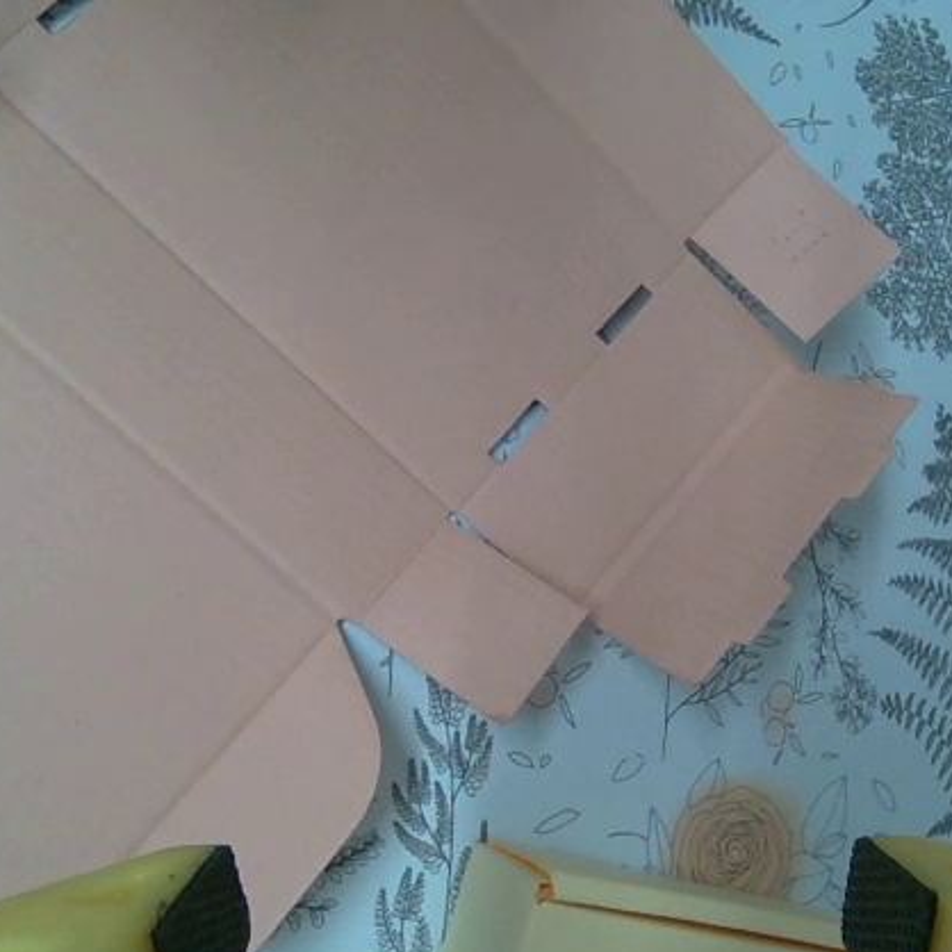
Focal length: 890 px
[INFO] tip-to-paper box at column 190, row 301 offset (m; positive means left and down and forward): 0.083, -0.035, 0.149
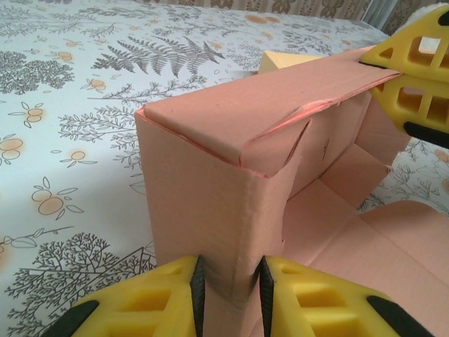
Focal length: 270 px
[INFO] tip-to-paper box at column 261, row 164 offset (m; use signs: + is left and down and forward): -0.006, -0.045, -0.011
